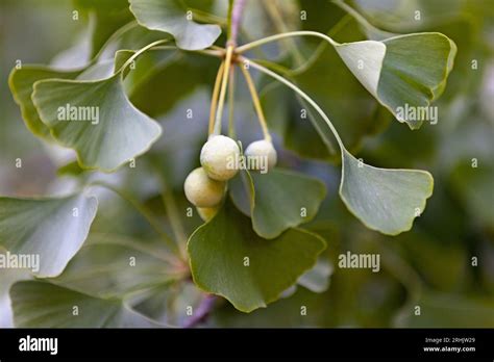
<question>who is bigger, the leaf petiole at [283, 36] or the out-of-focus leaf at [63, 309]?</question>
<answer>out-of-focus leaf</answer>
<question>Not the length, the width: how wide is the ginkgo seed at [220, 157] (cm)? Number only.</question>
<answer>2.0</answer>
<question>Give the 3D distance separating the ginkgo seed at [220, 157] and the cluster of ginkgo seeds at [225, 150]. Use cm. Number only.</question>
<answer>0.4</answer>
<question>What does the cluster of ginkgo seeds at [225, 150] measure lengthwise (cm)? Number only.</question>
<answer>8.0</answer>
